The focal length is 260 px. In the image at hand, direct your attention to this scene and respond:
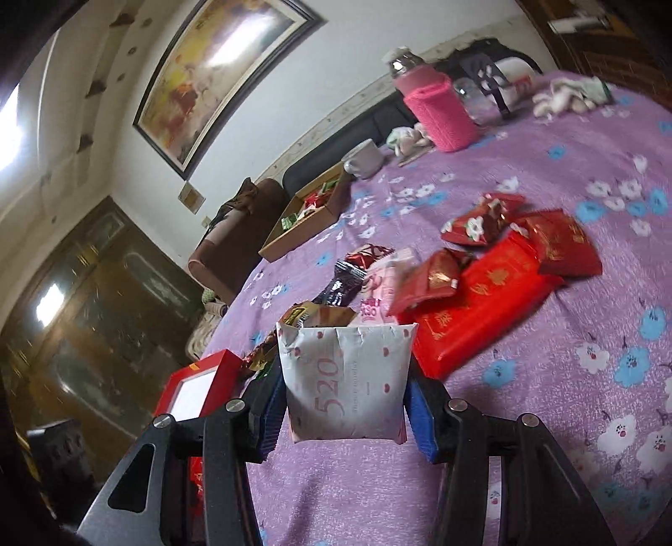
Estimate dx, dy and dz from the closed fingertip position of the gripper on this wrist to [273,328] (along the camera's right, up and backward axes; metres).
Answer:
(-0.095, -0.016, -0.209)

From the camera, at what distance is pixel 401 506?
9.7 centimetres

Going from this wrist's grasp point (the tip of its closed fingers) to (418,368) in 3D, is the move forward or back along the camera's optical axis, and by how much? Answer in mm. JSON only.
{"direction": "back", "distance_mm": 29}

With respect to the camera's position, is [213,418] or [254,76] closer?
[213,418]

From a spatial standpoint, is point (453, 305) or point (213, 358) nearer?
point (453, 305)

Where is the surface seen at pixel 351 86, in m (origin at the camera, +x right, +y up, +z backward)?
(0.054, 1.305, -1.289)

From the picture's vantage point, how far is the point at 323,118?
4.891 ft

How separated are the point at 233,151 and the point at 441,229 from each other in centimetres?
214.3

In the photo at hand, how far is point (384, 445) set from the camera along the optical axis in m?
0.13

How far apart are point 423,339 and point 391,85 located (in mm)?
1712

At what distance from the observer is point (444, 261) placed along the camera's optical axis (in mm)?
168

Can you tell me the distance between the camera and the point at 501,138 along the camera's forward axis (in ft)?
0.88

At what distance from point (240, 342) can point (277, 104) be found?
5.865ft

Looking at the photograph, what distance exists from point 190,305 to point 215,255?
6.957 feet

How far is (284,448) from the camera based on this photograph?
0.580ft

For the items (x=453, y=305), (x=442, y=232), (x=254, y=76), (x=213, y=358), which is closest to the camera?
(x=453, y=305)

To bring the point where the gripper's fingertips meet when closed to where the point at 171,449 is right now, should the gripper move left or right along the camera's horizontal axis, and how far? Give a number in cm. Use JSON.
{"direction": "left", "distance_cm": 5.2}

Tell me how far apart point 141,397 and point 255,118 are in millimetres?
3054

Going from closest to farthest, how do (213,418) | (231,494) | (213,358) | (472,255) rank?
1. (231,494)
2. (213,418)
3. (472,255)
4. (213,358)

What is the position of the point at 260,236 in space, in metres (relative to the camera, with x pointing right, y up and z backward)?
(-0.545, 0.348, -1.621)

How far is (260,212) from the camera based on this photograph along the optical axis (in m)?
1.65

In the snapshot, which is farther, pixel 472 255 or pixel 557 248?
pixel 472 255

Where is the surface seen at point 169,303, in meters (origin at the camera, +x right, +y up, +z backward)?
(-2.210, -0.179, -2.769)

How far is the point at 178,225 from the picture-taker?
100.25 inches

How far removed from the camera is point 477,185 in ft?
0.79

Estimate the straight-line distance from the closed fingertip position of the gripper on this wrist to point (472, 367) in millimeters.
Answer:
74

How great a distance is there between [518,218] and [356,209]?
1.001 ft
